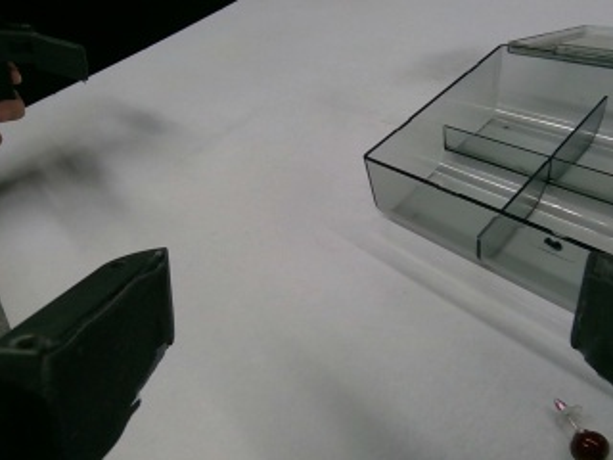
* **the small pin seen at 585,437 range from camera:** 12.6 cm
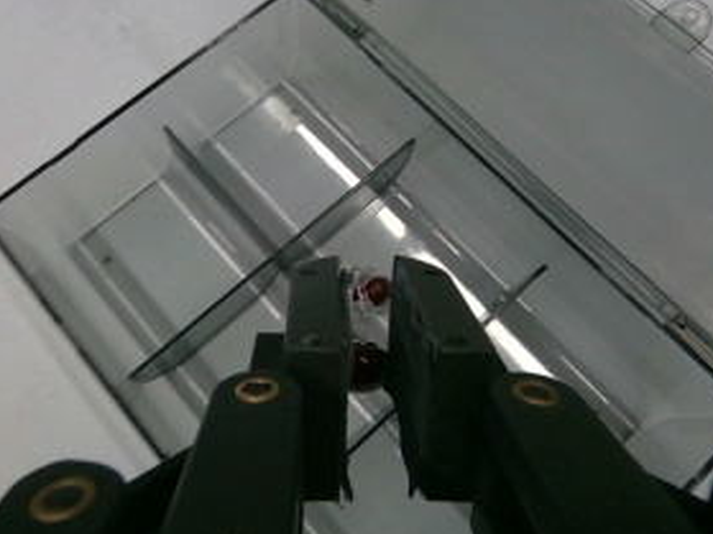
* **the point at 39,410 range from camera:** 17.8 cm
